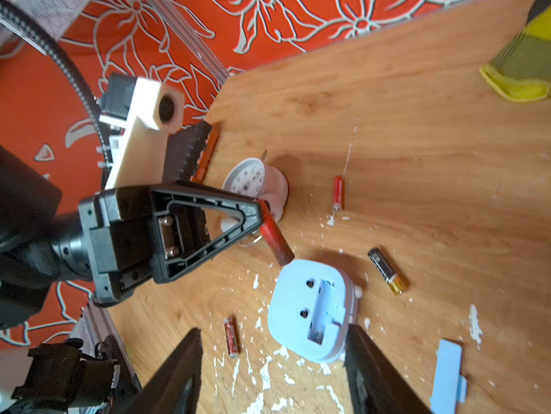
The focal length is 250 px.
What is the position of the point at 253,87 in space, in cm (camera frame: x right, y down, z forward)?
(-6.0, -30.5, 66.4)

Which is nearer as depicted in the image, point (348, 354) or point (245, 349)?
point (348, 354)

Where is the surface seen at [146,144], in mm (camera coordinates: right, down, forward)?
(-95, -43, 180)

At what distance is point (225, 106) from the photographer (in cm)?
71.7

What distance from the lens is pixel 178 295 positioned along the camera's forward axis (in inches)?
18.16

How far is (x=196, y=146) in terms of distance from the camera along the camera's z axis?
588 millimetres

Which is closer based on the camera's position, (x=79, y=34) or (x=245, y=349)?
(x=245, y=349)

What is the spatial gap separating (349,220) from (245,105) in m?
0.457

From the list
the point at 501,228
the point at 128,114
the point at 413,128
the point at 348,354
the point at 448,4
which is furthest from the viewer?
the point at 448,4

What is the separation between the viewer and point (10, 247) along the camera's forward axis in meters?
0.185

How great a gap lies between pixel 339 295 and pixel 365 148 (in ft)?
0.677

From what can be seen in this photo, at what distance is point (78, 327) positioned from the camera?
644 mm

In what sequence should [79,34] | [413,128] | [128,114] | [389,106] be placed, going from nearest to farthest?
1. [128,114]
2. [413,128]
3. [389,106]
4. [79,34]

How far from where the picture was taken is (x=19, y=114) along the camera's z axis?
53.4 centimetres

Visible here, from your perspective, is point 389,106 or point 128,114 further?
point 389,106

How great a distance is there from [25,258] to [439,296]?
361mm

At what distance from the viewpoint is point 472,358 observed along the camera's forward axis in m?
0.204

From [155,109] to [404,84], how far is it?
35.9 cm

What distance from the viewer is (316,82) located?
0.502 metres

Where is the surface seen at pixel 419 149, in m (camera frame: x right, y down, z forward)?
(0.183, -0.068, 0.307)

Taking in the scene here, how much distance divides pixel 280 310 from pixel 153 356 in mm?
294

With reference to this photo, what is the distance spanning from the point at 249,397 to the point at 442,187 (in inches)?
12.56

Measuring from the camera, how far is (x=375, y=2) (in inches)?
17.59
